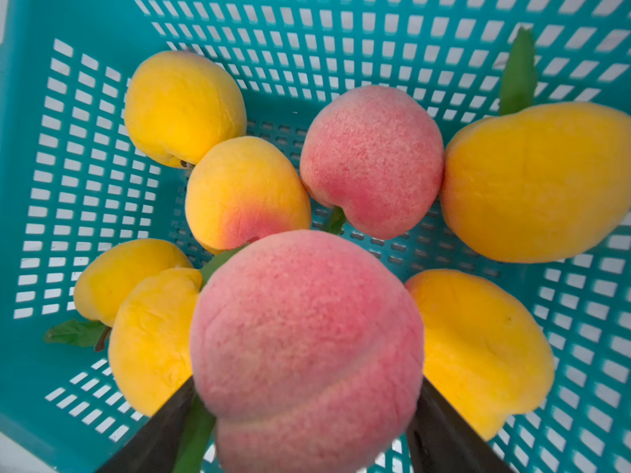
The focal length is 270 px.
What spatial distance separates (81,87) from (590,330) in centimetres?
31.8

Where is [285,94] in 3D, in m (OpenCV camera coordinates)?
(-0.022, -0.095, 0.190)

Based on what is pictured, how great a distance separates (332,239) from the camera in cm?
8.6

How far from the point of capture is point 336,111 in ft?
0.458

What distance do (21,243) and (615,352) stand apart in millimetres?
321

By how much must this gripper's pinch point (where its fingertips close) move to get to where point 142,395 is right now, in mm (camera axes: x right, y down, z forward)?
(-76, 17, 23)

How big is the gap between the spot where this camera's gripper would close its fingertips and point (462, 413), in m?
0.081

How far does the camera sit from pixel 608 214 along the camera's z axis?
0.111 meters

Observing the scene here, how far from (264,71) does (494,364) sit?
0.652 ft

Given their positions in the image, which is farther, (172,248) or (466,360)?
(172,248)

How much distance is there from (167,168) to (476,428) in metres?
0.267

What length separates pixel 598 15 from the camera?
0.326 feet

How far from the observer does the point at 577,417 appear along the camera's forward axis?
133 mm

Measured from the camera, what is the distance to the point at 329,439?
0.215 ft

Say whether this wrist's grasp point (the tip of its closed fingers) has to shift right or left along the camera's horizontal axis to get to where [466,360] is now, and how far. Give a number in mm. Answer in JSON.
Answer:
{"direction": "right", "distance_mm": 70}

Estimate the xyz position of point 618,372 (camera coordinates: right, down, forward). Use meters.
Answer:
(0.134, 0.056, 0.122)

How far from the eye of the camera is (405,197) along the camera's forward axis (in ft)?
0.434

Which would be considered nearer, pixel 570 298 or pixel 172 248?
pixel 570 298

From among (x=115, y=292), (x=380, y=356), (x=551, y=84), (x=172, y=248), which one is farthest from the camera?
(x=172, y=248)

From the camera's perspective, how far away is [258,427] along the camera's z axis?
67mm

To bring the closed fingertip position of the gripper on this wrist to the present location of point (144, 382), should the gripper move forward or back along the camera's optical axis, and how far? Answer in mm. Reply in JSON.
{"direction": "forward", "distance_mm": 22}

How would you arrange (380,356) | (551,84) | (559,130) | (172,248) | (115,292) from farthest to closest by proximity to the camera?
(172,248)
(115,292)
(551,84)
(559,130)
(380,356)

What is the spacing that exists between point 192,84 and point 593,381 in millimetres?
255

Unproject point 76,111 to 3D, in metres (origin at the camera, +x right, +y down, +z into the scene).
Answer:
(-0.155, -0.076, 0.166)

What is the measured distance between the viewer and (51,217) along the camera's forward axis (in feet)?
0.547

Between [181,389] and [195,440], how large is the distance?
0.015 metres
